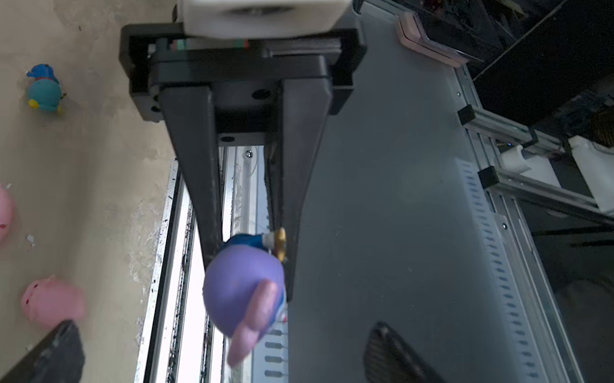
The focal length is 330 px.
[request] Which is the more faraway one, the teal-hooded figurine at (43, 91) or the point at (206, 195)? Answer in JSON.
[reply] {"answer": "teal-hooded figurine at (43, 91)"}
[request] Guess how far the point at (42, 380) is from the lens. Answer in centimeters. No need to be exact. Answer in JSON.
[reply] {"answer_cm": 6}
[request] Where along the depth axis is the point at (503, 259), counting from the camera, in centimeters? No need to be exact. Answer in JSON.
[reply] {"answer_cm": 61}
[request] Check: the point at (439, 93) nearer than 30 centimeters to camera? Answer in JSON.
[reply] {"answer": false}
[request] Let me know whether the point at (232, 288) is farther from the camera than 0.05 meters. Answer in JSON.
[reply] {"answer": true}
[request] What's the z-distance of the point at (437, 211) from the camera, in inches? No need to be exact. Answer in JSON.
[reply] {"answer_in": 22}
